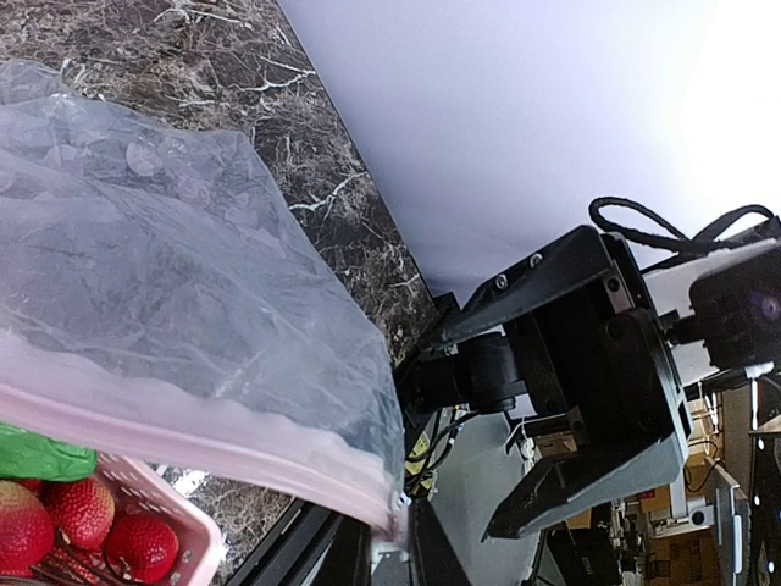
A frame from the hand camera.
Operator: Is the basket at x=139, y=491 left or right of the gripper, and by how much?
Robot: Just about 13.0 cm to the left.
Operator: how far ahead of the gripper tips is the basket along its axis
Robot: 5.9 cm along the approach axis.
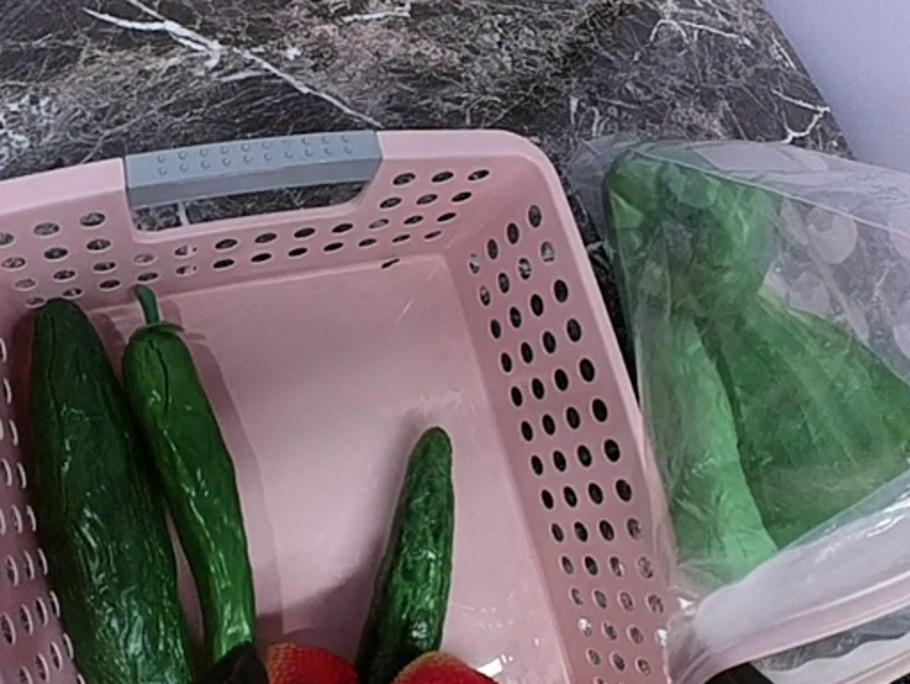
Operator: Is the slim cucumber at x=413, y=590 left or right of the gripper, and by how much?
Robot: Just about 2.1 cm to the left.
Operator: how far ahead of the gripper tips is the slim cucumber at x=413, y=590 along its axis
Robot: 9.2 cm along the approach axis.
